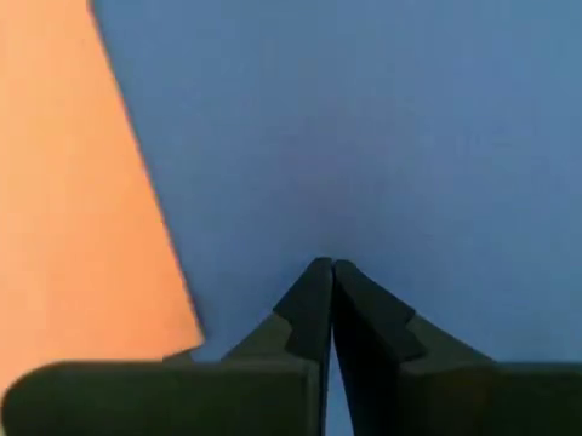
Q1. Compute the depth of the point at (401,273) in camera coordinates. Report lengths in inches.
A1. The depth is 3.6 inches.

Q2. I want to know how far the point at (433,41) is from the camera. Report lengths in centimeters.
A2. The camera is 8.7 centimeters from the point at (433,41).

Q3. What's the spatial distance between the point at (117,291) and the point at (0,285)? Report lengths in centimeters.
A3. Roughly 2.7 centimeters in a straight line.

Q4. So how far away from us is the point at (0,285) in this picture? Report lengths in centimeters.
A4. I'd say 9.1 centimeters.

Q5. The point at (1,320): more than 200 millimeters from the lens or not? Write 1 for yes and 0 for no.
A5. 0

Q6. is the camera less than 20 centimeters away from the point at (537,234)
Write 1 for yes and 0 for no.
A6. 1

